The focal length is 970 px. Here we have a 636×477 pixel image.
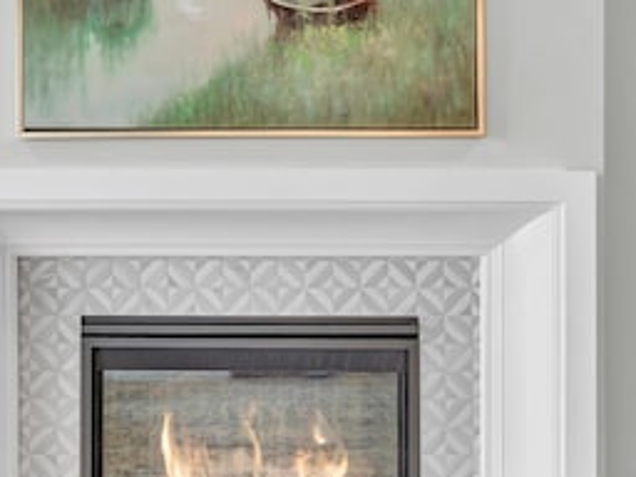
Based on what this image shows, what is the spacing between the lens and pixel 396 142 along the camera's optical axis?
246cm

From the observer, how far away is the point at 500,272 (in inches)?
99.6

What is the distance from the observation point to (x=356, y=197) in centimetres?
236

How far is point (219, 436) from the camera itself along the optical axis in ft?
8.58

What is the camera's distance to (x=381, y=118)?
2.43m

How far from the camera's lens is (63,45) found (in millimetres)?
2344

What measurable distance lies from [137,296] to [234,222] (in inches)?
13.1

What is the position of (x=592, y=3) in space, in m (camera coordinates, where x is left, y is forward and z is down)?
(-0.68, 2.47, -0.59)

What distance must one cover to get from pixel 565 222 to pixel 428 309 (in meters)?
0.42

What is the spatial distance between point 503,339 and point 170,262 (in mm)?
869

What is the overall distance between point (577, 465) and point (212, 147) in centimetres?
116

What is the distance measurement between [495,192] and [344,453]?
0.80 metres

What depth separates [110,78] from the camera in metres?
2.36

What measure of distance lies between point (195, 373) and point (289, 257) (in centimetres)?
40

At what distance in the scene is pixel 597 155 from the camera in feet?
8.23

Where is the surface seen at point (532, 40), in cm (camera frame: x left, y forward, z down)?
(-53, 247, -50)

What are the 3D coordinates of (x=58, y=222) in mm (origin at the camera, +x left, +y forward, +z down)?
(649, 2389, -40)

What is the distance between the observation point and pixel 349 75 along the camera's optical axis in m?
2.41
